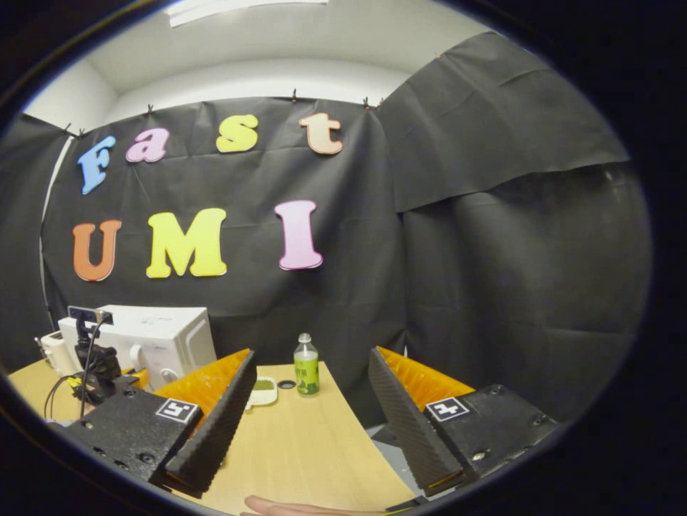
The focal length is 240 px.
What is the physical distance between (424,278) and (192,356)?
2.694 feet

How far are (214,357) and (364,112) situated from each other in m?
1.46

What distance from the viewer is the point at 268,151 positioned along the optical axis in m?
0.86

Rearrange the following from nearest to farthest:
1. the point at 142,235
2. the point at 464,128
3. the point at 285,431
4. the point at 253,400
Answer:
the point at 285,431 → the point at 253,400 → the point at 464,128 → the point at 142,235

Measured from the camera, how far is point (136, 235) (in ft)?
2.14

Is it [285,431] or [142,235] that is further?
[142,235]

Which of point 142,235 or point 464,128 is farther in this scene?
point 142,235

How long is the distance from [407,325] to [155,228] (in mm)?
1159

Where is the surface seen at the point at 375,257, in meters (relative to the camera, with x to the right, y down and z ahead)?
(0.131, -0.002, 0.933)

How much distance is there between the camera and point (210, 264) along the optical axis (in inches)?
29.90

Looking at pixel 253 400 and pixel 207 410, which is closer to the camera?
pixel 207 410

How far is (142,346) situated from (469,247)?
36.80 inches

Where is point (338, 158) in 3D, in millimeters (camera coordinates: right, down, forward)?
(-8, -494, 926)

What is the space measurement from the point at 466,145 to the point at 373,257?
612 mm

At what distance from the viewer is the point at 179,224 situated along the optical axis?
72.6 centimetres

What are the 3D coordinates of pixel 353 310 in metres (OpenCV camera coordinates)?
(0.046, 0.239, 0.903)

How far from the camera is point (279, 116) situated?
0.88 metres

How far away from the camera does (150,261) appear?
684 millimetres

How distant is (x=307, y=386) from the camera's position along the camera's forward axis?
0.51 m

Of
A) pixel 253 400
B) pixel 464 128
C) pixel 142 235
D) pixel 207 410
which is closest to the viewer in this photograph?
pixel 207 410

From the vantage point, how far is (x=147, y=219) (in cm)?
67.5

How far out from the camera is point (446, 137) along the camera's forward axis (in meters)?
0.65

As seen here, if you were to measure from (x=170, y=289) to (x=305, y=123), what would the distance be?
1.03 metres
